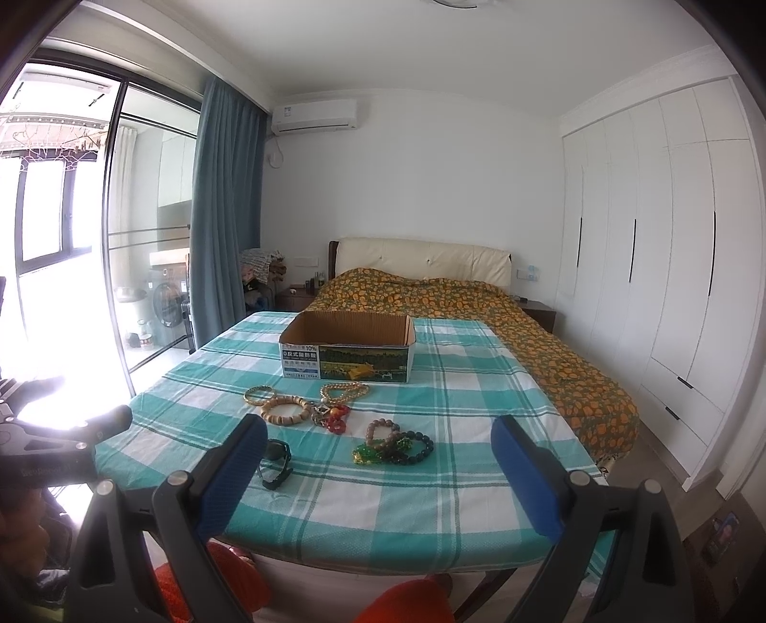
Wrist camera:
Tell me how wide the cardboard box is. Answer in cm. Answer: 28 centimetres
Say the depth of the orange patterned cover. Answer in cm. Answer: 95 centimetres
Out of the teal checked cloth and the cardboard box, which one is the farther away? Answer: the cardboard box
